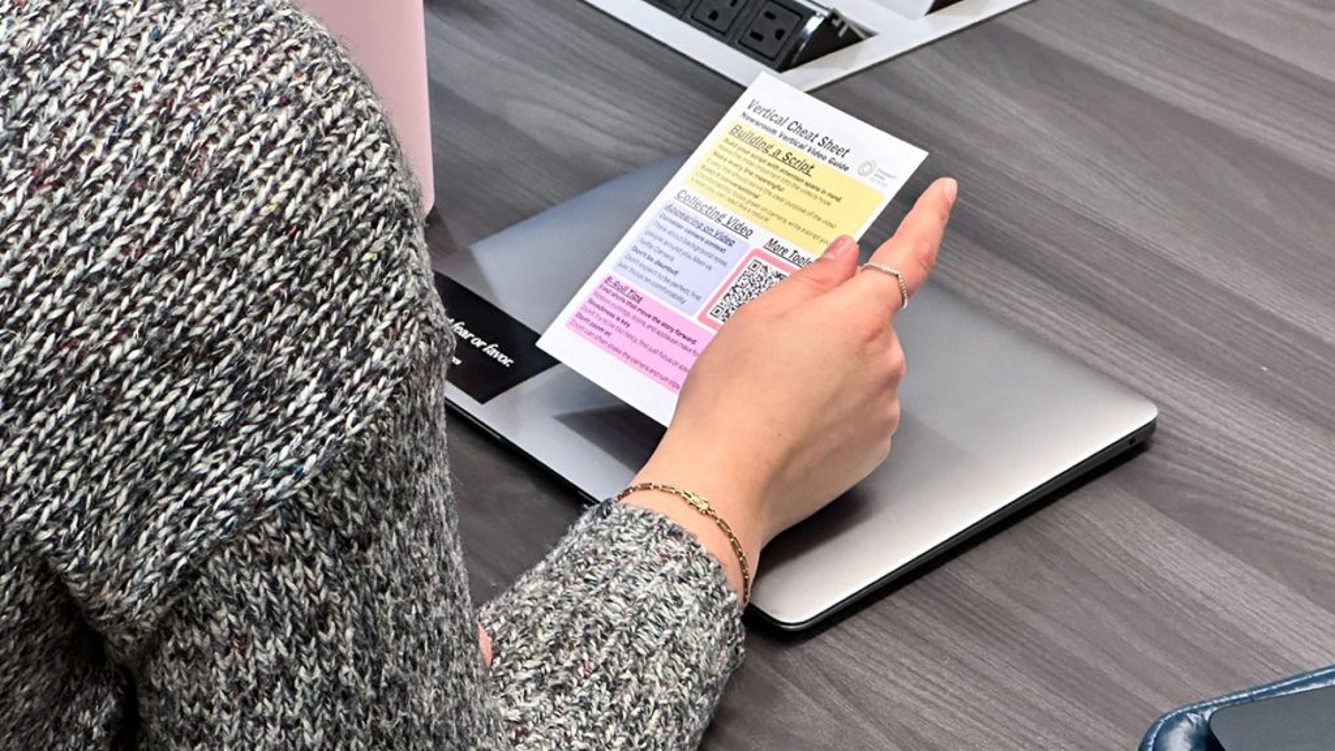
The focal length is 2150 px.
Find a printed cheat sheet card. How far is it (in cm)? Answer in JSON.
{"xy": [725, 239], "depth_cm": 83.4}
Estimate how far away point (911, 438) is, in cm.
80.8
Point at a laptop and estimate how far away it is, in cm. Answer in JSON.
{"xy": [879, 527], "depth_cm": 77.7}
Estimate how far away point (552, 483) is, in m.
0.798
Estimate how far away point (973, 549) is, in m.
0.781
